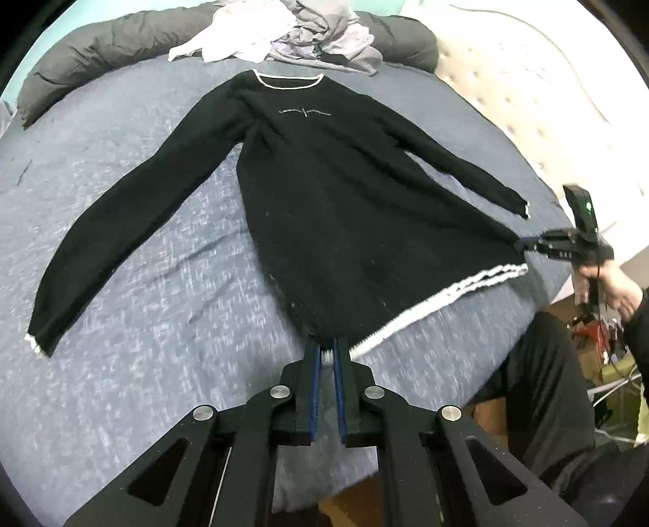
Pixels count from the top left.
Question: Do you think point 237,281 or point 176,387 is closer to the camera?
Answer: point 176,387

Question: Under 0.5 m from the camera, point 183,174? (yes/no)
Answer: Yes

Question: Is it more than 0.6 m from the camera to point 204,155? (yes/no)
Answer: No

